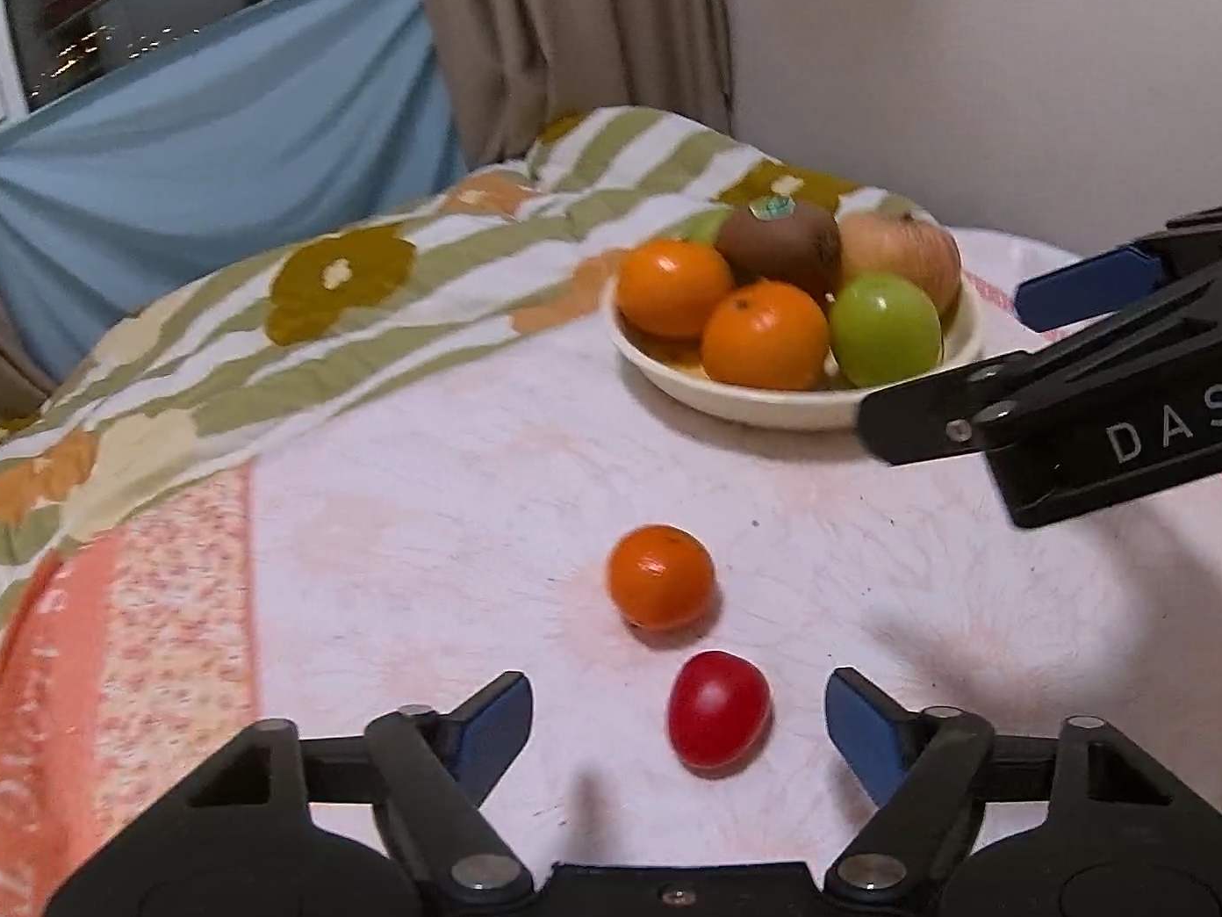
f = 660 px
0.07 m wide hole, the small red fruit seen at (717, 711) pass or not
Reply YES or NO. YES
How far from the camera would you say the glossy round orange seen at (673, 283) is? I'd say 30.1 cm.
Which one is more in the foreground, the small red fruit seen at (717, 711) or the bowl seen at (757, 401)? The small red fruit is in front.
